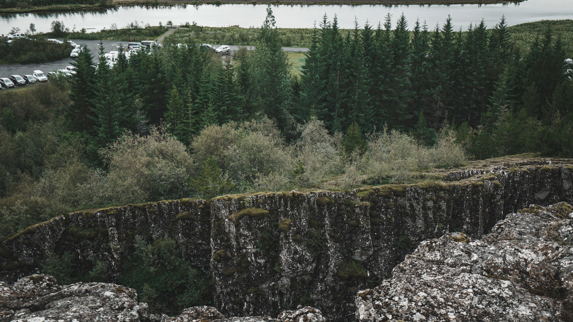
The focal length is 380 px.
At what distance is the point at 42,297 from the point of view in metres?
19.3

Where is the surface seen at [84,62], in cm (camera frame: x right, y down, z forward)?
(-2779, -1359, 5324)

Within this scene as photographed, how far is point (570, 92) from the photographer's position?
50.8 meters

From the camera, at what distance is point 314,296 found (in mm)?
25468

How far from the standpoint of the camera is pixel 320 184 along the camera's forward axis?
30.0 metres

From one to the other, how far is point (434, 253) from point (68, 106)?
182 ft

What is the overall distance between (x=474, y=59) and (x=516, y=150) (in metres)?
28.2

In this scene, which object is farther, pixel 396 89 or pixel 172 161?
pixel 396 89

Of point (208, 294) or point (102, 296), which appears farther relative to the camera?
point (208, 294)

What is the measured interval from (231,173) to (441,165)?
19375 millimetres

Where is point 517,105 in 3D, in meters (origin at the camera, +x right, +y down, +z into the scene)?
(38.05, -9.11, 61.60)

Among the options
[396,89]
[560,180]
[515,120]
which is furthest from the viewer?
[396,89]

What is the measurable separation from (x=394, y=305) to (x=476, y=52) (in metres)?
59.8

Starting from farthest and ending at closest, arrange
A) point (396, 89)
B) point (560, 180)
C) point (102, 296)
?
point (396, 89) → point (560, 180) → point (102, 296)

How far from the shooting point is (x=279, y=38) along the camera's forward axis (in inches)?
2991

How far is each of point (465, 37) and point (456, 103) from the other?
1759 centimetres

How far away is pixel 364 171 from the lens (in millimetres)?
33256

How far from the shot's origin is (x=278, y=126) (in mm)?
62618

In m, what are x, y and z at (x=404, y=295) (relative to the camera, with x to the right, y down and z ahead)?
(5.05, 5.75, 16.12)

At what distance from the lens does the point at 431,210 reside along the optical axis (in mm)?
25358

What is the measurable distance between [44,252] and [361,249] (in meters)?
21.2

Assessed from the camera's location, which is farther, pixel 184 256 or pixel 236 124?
pixel 236 124

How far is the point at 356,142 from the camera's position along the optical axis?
46.7 m
